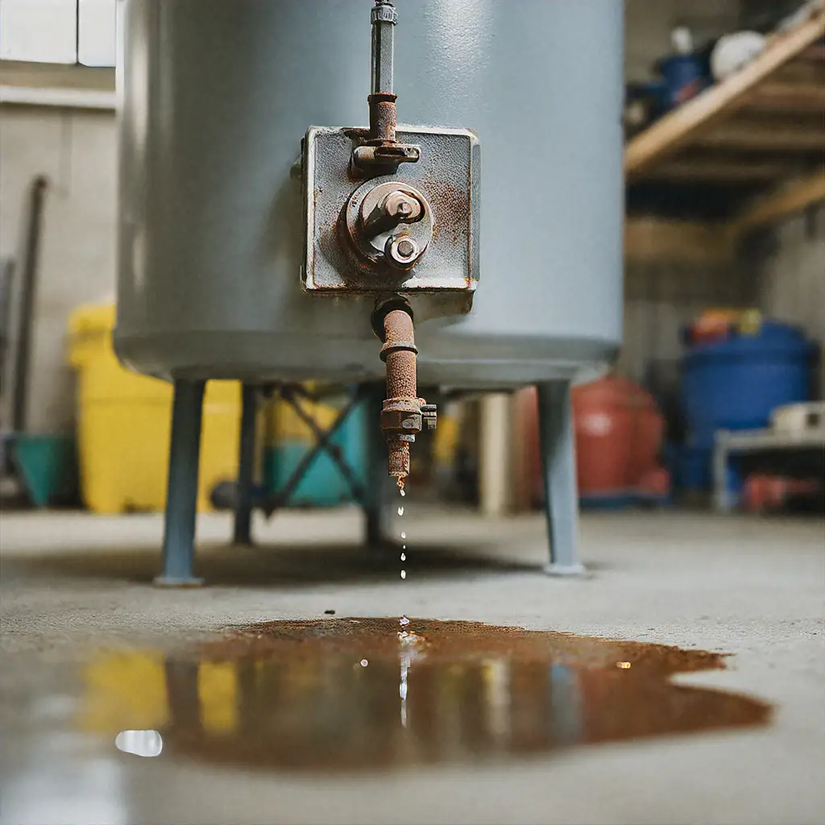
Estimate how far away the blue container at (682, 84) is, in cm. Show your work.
Opposite edges: (674, 53), (685, 101)
Real span ≈ 18.4 cm
Span in the image = sqrt((685 - 674)^2 + (101 - 53)^2) = 49 px
Focal length ≈ 980 px
Distance from the camera = focal length * real span / span in the image = 980 * 18.4 / 49 = 368.0 cm
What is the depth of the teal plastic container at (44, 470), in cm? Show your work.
Opposite edges: (43, 434), (43, 508)
Real span ≈ 30.2 cm
Span in the image = 508 - 434 = 74 px
Distance from the camera = focal length * real span / span in the image = 980 * 30.2 / 74 = 399.9 cm
